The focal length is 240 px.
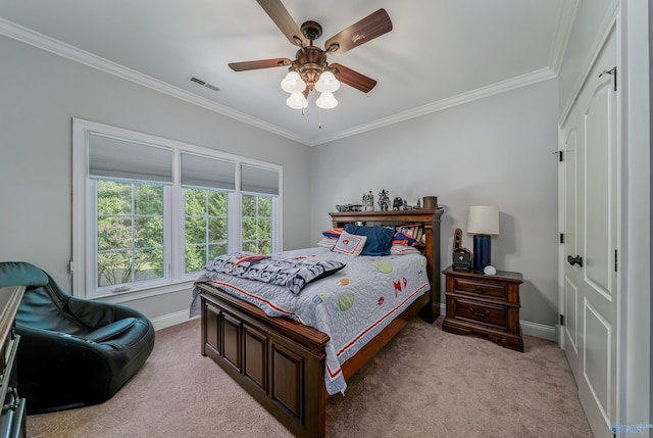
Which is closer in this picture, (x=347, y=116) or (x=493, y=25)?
(x=493, y=25)

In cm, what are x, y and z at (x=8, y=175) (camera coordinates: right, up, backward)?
(-259, 36, -196)

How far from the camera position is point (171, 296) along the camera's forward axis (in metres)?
2.89

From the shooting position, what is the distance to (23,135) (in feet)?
6.63

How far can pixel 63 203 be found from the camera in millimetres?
2207

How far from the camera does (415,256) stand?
8.94 ft

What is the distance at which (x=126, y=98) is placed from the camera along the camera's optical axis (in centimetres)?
254

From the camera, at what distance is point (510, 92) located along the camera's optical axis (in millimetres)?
2697

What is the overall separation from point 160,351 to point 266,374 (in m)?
1.41

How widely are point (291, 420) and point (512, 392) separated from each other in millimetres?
1577

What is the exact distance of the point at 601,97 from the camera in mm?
1269

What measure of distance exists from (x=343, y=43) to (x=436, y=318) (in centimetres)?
304

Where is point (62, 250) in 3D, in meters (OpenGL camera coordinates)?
(-2.43, -0.29, -2.21)

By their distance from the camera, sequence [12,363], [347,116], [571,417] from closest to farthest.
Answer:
[12,363] < [571,417] < [347,116]

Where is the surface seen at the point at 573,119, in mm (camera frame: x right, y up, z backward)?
(1891, 756, -1834)

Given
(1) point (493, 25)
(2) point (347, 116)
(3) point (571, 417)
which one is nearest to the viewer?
(3) point (571, 417)

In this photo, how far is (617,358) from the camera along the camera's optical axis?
962 mm

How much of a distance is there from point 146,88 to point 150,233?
5.34 ft

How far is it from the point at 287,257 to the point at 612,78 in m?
2.38

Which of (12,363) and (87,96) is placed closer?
(12,363)

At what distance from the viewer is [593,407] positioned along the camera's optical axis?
136cm

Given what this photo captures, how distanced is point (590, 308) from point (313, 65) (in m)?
2.34

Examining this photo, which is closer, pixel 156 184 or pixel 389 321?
pixel 389 321
